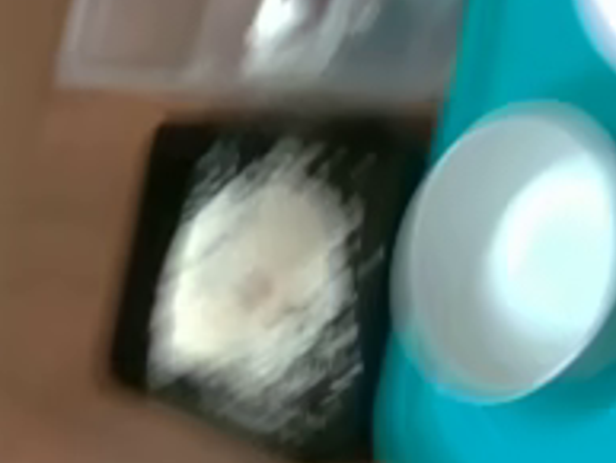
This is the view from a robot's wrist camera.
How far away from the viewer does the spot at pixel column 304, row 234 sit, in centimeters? ~61.3 cm
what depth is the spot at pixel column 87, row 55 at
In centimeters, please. ~72.5 cm
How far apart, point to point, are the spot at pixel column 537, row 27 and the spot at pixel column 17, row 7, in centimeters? ~57.6 cm
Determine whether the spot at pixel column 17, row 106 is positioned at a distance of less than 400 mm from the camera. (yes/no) No
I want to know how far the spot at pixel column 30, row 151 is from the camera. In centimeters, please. ~94.5 cm
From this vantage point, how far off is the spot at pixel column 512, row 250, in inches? ~18.7 in
